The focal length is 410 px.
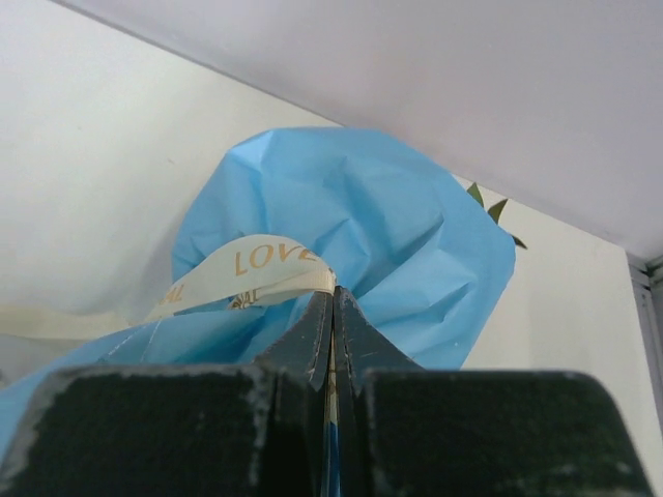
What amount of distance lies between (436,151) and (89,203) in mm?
449

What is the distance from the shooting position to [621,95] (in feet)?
1.537

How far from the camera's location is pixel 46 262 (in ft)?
1.225

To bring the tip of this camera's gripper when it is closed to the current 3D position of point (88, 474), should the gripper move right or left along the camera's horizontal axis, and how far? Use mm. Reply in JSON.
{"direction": "left", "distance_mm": 16}

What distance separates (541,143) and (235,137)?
404 millimetres

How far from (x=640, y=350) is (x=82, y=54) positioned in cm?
82.4

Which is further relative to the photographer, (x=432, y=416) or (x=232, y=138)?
(x=232, y=138)

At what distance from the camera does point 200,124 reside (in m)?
0.516

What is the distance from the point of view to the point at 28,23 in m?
0.533

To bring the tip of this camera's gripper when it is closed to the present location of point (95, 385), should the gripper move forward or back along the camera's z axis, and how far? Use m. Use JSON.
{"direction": "back", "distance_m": 0.116}

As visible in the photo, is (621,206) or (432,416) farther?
(621,206)

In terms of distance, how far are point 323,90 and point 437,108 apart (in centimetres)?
15.8

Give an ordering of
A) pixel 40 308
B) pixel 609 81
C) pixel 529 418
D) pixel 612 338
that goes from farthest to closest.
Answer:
1. pixel 612 338
2. pixel 609 81
3. pixel 40 308
4. pixel 529 418

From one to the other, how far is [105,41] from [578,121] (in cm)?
62.8

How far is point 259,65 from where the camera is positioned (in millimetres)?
569

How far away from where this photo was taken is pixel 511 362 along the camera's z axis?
46.2 centimetres

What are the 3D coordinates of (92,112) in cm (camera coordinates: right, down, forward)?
(-27.9, -15.6, 48.2)

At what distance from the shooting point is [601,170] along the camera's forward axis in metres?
0.547

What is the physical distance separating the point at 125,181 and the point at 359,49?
0.321 metres

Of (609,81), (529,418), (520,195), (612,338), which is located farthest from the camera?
(520,195)

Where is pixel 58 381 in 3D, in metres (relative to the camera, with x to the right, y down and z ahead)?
(-0.023, 0.012, 0.034)

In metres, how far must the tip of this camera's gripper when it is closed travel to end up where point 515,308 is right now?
0.431

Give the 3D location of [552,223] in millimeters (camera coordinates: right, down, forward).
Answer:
(339, -32, 611)

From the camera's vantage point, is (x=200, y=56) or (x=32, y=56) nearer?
(x=32, y=56)

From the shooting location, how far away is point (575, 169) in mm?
556

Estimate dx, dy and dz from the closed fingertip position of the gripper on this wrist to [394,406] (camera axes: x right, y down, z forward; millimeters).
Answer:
(6, -4, -118)

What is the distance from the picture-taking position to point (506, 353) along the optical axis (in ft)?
1.530
